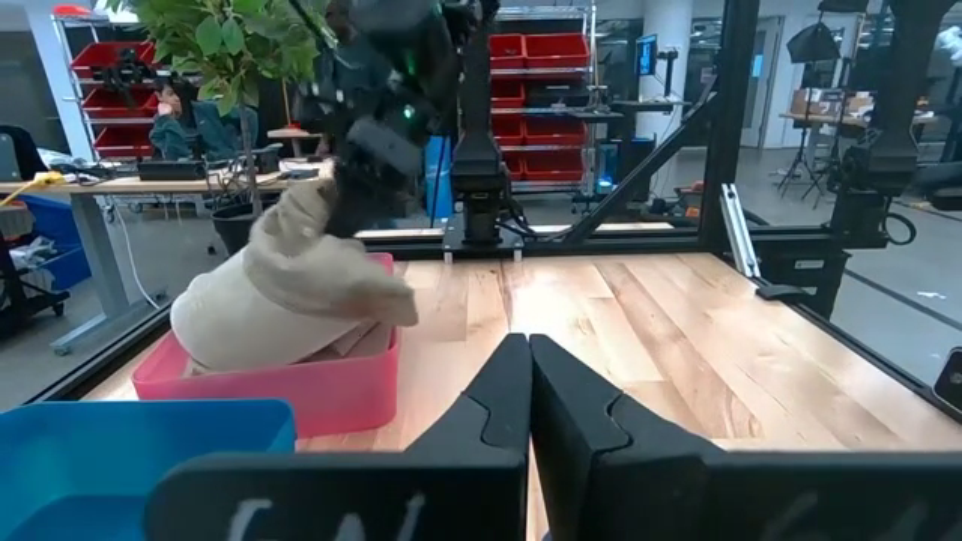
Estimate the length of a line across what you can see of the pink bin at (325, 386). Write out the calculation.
Physical size ~ 18.3 cm
Opposite edges: (136, 386), (396, 383)
Apparent size = sqrt((396 - 136)**2 + (386 - 383)**2) = 260 px
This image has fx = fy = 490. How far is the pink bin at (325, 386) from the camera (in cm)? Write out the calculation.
Distance = focal length * physical size / apparent size = 490 * 18.3 / 260 = 34.5 cm
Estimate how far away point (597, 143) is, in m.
4.80
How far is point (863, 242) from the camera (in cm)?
76.9
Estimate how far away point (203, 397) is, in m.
0.35
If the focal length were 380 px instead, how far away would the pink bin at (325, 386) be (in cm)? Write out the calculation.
Distance = focal length * physical size / apparent size = 380 * 18.3 / 260 = 26.7 cm
